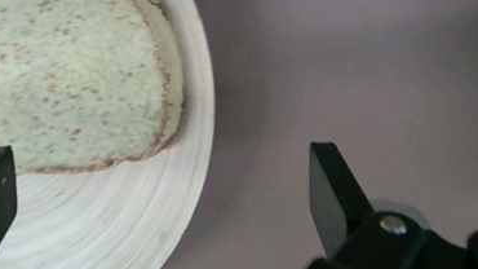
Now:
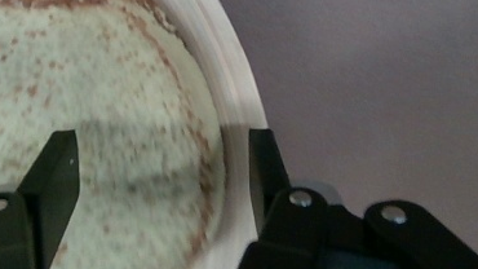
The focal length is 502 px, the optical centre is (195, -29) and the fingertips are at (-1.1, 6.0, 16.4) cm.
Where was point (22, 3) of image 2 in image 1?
out of view
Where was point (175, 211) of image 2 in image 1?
[146, 116]
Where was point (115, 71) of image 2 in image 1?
[116, 25]
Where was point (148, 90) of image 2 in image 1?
[135, 39]
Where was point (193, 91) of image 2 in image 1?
[163, 43]
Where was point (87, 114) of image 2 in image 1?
[97, 50]
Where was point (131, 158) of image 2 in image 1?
[121, 80]
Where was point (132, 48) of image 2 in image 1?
[127, 12]
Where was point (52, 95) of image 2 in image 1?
[77, 35]
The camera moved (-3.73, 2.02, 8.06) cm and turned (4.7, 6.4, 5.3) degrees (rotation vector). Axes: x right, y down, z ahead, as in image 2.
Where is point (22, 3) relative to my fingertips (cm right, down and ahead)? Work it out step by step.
In image 1: out of view, so can't triangulate
Depth by eye ~ 16.1 cm
Right of the camera = (x - centre x) * depth / focal length = (22 - 195) * 16.1 / 502 = -5.5 cm
Down from the camera = (y - centre y) * depth / focal length = (3 - (-29)) * 16.1 / 502 = 1.0 cm
From the fingertips = (right, down, depth) - fingertips = (-5.5, 1.0, 16.1) - (-1.1, 6.0, 16.4) = (-4.4, -5.0, -0.3) cm
Between the fingers? no
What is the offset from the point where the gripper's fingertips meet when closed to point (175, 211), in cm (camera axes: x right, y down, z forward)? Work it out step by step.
In image 1: (146, 116)
Lens distortion: small
Corrected for the turn = (146, 116) rotated by (-4.7, -6.4, -5.3) degrees = (103, 171)
Shift in x = 103 - 175 = -72 px
Pixels from centre = 103 - 195 = -92 px
Depth = (focal length * move right - pixels from centre * move ahead) / shift = (502 * (-3.73) - (-92) * 8.06) / (-72) = (-1872.46 - (-741.52)) / (-72) = -1130.94 / (-72) = 15.7 cm
Right of the camera = (x - centre x) * depth / focal length = (175 - 195) * 15.7 / 502 = -0.6 cm
Down from the camera = (y - centre y) * depth / focal length = (211 - (-29)) * 15.7 / 502 = 7.5 cm
From the fingertips = (right, down, depth) - fingertips = (-0.6, 7.5, 15.7) - (-1.1, 6.0, 16.4) = (0.5, 1.5, -0.7) cm
Between the fingers? maybe
